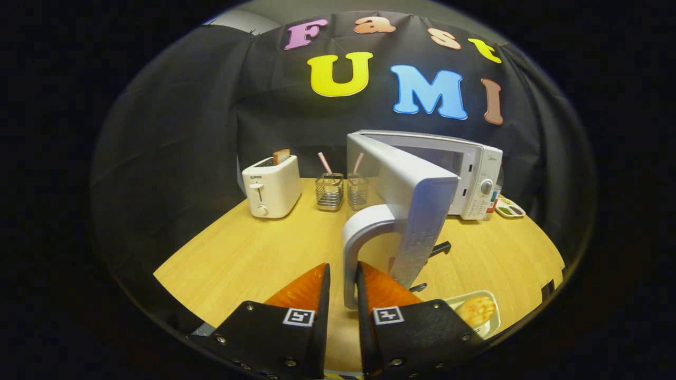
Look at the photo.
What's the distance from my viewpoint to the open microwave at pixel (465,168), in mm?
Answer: 359 millimetres.
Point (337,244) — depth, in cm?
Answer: 37.3 centimetres.
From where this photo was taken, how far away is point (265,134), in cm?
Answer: 79.7 centimetres.
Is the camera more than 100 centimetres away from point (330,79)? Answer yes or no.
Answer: No.
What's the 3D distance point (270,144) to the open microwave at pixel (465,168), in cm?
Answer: 86.8 centimetres.
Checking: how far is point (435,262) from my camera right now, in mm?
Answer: 292 millimetres.
